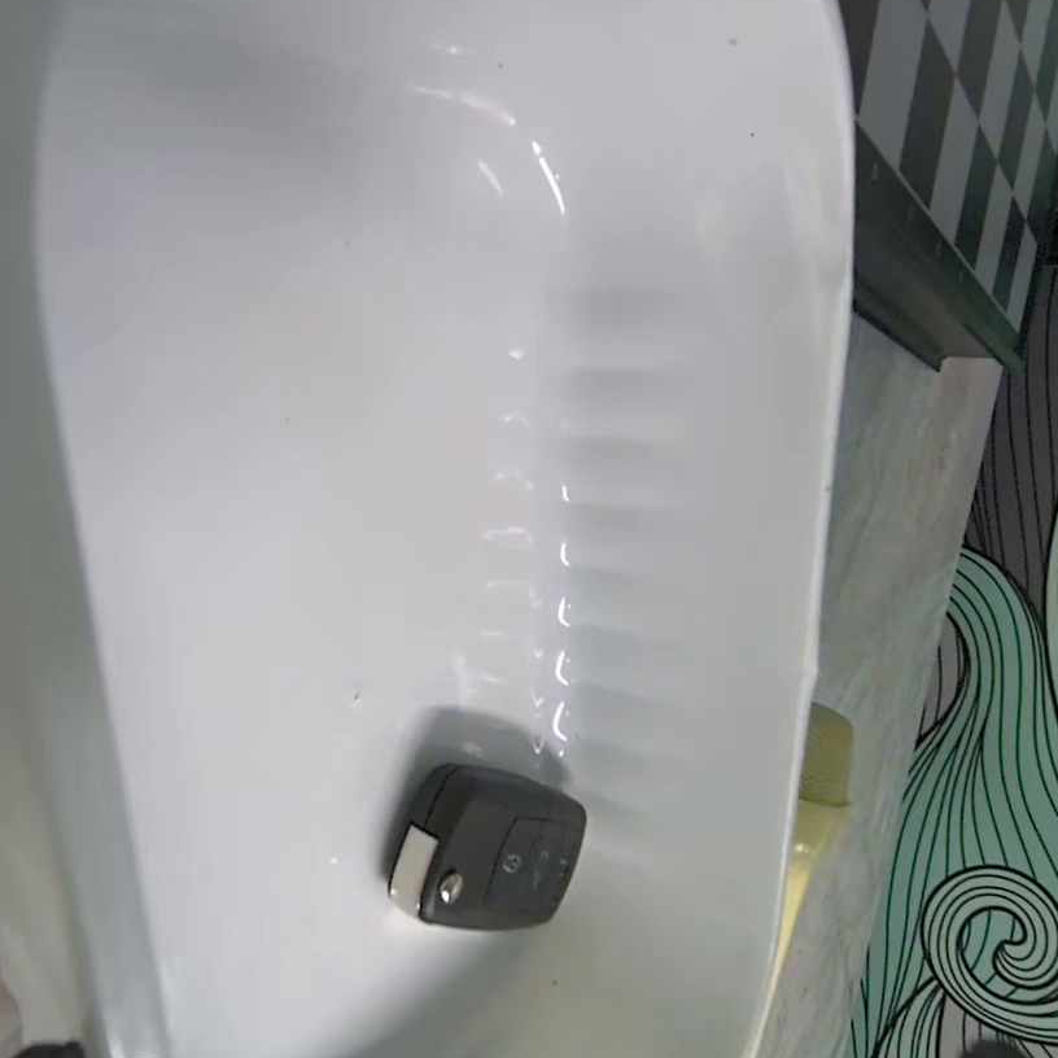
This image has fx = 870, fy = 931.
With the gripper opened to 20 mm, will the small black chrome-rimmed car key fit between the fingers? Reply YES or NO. NO
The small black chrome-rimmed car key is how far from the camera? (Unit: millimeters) 196 mm
